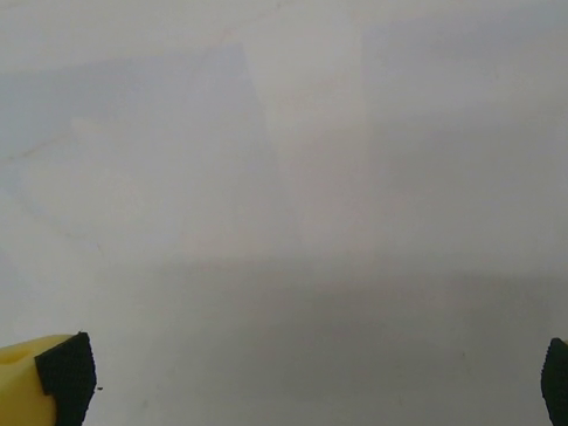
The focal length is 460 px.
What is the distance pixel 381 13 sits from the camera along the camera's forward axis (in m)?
0.257

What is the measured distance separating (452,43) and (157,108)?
0.159m

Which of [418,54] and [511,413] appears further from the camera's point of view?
[418,54]

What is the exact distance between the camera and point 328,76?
9.18 inches

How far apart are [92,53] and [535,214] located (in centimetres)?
26.3

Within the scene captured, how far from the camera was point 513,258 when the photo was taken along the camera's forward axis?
159 mm

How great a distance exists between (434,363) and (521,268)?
1.85 inches

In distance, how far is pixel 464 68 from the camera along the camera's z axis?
21.9cm

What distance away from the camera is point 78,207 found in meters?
0.212

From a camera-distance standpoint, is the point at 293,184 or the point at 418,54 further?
the point at 418,54

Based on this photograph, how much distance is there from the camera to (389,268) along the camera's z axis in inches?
6.53

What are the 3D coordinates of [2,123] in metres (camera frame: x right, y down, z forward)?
(-0.155, -0.050, 0.258)

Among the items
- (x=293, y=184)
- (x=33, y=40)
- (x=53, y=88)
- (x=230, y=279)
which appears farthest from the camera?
(x=33, y=40)

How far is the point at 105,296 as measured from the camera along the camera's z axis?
182mm

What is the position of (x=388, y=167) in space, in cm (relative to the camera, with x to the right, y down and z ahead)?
(4.5, -1.9, 19.2)

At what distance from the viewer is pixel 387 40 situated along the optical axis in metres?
0.242

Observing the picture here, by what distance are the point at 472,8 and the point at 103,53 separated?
0.220 metres

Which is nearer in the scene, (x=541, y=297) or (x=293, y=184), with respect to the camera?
(x=541, y=297)

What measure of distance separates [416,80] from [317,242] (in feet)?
0.336

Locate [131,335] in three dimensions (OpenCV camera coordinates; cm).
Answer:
(-5.5, 4.4, 17.0)

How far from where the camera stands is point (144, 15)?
0.301m

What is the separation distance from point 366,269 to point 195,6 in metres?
0.220

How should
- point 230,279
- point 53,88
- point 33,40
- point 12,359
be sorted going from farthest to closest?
point 33,40
point 53,88
point 230,279
point 12,359
